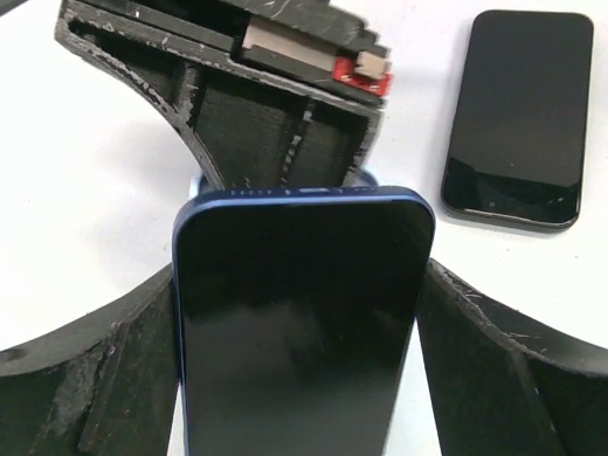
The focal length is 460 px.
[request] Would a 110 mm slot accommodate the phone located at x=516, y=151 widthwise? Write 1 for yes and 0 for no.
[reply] 1
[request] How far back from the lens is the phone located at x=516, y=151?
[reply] About 25.3 cm
